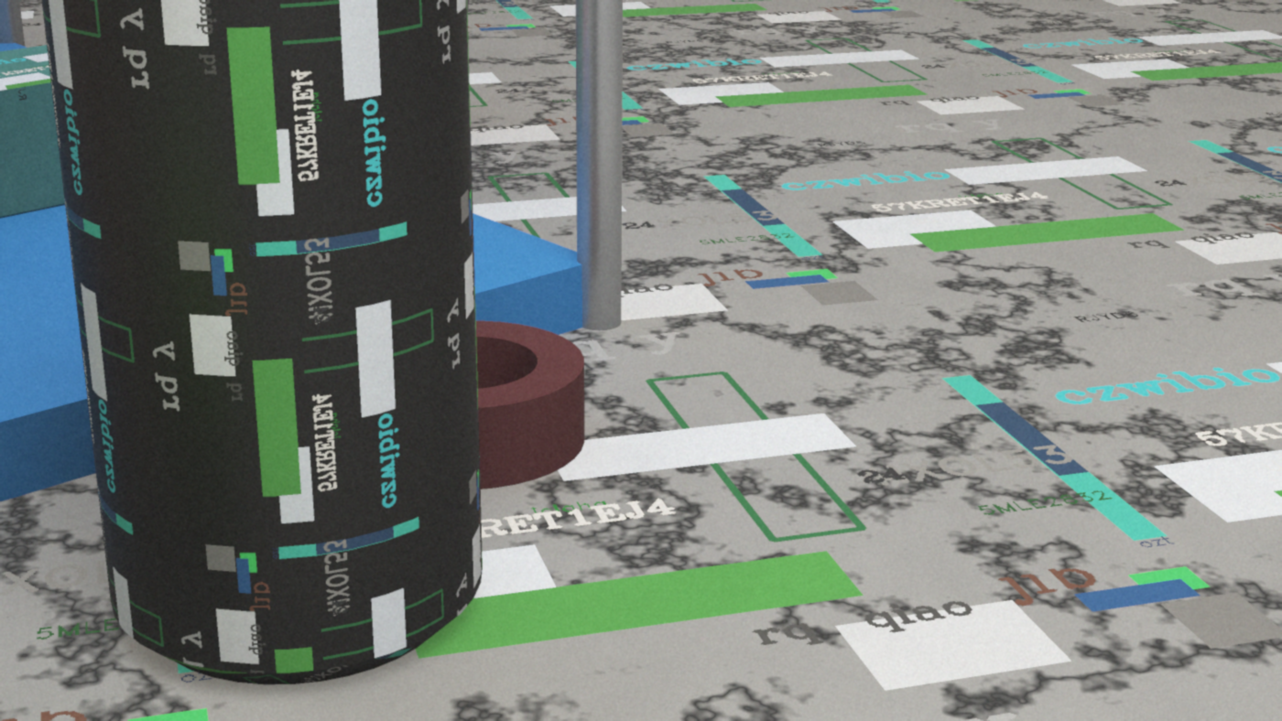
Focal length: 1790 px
Operator: Is point x=1203, y=583 farther from the camera than point x=363, y=241, or is it the other way around?
Robot: point x=1203, y=583
Operator: In this photo, does point x=221, y=554 lie less than 210 millimeters from the point the shot was taken from? (yes/no)
Robot: no
Operator: how far between point x=540, y=20 and point x=363, y=241
Robot: 603 millimeters
Operator: Which one is closer up, point x=687, y=576 or point x=386, y=536?
Robot: point x=386, y=536
Operator: I'm trying to tell which is farther from the camera, point x=478, y=242 or point x=540, y=20.
Robot: point x=540, y=20
Operator: What is the distance between point x=687, y=576 and point x=221, y=554, measured point to point?
Robot: 95 millimeters
